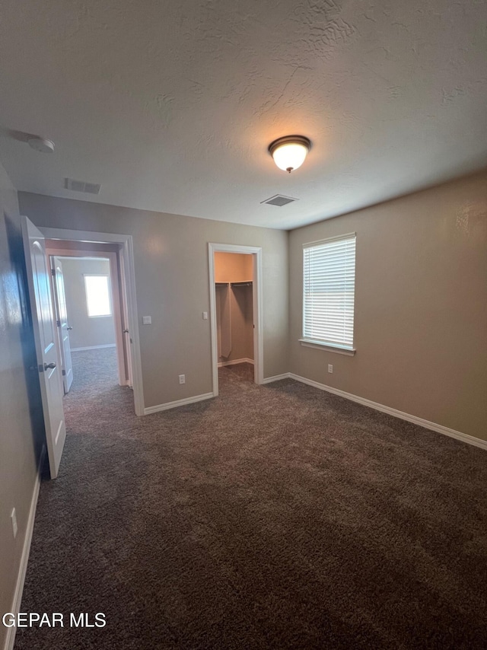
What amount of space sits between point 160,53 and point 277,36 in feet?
1.66

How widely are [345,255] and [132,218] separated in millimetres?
2819

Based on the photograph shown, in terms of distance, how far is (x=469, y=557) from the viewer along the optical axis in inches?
60.2

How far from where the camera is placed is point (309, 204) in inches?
125

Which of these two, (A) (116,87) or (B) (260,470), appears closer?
(A) (116,87)

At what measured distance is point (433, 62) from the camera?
48.8 inches

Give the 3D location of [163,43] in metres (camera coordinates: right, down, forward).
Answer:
(-0.34, -1.18, 1.12)

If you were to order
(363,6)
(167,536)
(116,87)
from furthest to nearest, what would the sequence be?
(167,536), (116,87), (363,6)

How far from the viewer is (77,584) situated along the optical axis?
142cm

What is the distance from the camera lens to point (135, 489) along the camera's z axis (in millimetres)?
2125

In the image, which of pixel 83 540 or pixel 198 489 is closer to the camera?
pixel 83 540

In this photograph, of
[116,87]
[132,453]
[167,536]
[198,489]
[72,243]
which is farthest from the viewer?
[72,243]

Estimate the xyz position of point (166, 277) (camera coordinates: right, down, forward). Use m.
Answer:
(-1.01, -0.62, 3.48)

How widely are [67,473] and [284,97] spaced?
3.24m

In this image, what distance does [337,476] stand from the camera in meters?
2.22

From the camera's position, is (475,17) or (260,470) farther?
(260,470)

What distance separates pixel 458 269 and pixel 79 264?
829 centimetres

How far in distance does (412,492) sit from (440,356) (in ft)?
4.77

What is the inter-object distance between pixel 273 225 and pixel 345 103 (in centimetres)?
268

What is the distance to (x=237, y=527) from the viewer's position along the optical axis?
68.9 inches

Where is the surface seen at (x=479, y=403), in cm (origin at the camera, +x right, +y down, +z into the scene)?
(227, 75, 257)

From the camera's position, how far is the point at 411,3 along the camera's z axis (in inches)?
39.1

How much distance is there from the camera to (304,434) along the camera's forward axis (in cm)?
289
